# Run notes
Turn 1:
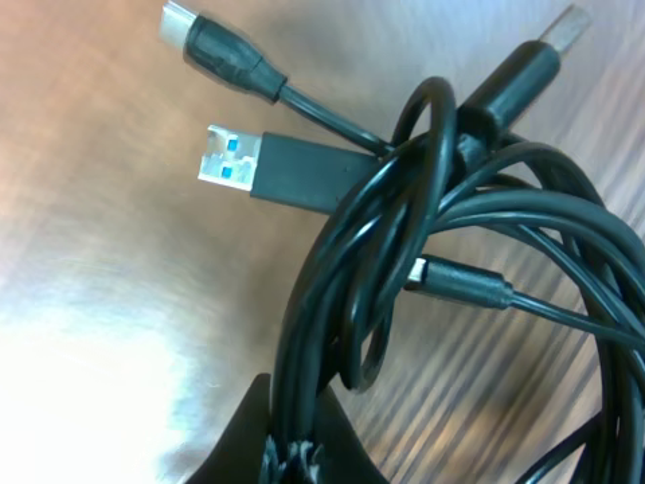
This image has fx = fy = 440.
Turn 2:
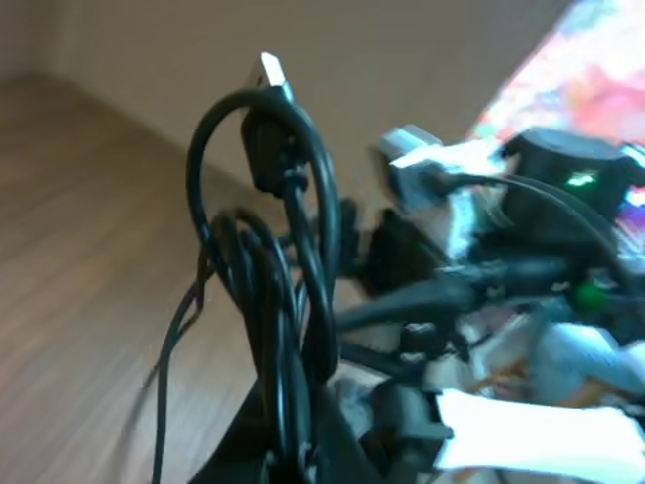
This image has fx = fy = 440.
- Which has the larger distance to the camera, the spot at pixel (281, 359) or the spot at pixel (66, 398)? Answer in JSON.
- {"answer": "spot at pixel (66, 398)"}
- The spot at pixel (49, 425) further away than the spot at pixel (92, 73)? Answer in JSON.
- {"answer": false}
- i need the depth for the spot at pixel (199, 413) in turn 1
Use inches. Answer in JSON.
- {"answer_in": 5.2}
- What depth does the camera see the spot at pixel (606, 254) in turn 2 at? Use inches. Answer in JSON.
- {"answer_in": 11.7}
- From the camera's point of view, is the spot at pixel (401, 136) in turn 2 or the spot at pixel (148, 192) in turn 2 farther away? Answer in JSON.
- {"answer": "spot at pixel (148, 192) in turn 2"}
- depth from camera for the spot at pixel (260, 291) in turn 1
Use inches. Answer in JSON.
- {"answer_in": 5.2}
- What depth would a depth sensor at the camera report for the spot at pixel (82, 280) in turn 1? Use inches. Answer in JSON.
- {"answer_in": 4.9}
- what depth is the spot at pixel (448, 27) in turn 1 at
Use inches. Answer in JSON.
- {"answer_in": 5.4}
